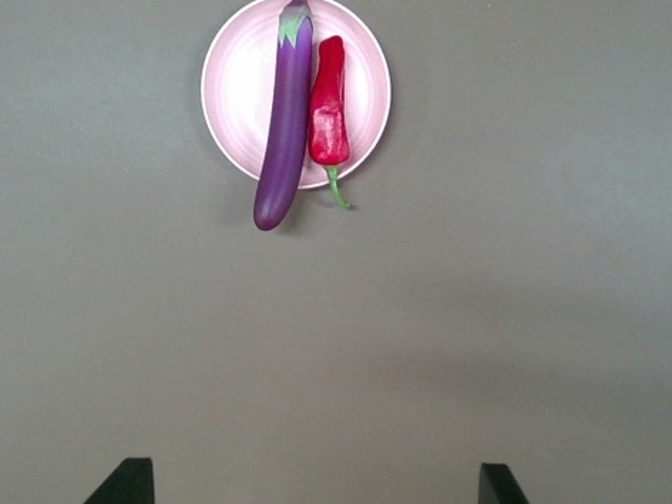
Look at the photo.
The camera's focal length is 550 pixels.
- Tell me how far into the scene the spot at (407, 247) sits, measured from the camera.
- 0.630 m
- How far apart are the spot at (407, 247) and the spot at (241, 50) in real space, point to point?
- 0.279 m
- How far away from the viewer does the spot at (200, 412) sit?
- 0.650 m
